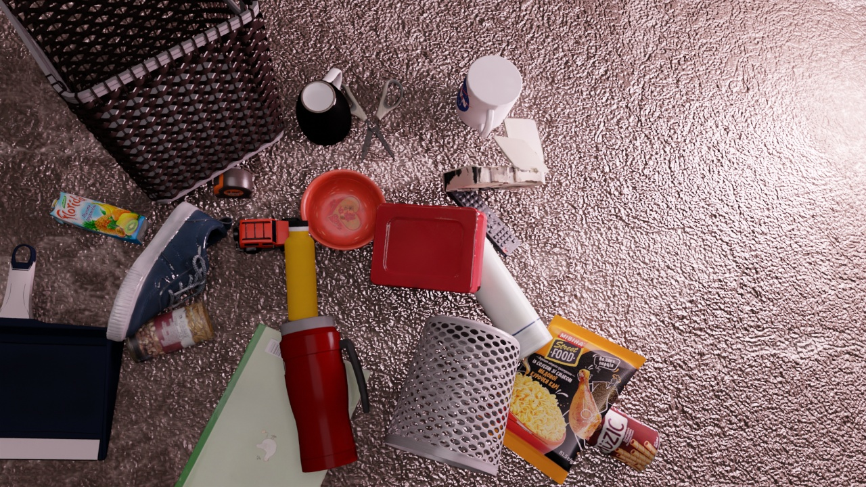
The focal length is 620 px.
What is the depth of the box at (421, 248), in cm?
90.9
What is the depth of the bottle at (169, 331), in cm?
86.4
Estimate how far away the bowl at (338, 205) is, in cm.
95.9
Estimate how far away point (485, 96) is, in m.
0.984
